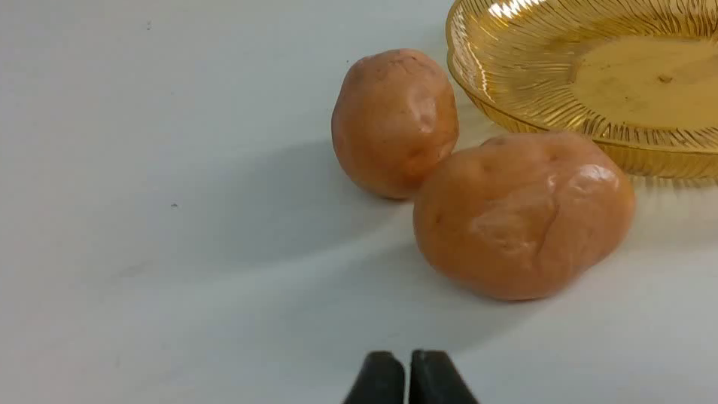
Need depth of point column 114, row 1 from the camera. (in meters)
0.615 m.
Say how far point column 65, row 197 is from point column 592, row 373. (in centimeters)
29.8 cm.
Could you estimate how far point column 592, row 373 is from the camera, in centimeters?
26.1 cm.
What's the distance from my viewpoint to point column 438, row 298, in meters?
0.302 m.
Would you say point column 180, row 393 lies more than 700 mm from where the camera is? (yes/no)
No.
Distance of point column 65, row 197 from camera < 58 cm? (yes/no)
Yes.
